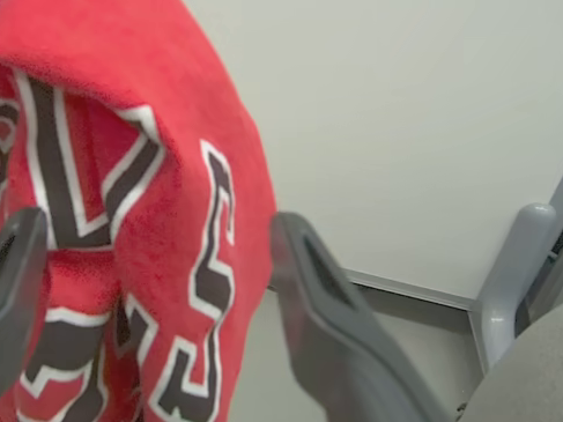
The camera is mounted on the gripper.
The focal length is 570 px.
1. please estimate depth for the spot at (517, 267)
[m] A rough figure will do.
0.78 meters
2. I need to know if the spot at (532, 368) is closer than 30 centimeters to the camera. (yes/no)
no
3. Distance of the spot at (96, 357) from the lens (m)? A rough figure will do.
0.12 meters
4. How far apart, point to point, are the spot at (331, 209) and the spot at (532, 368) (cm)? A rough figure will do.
35 centimeters
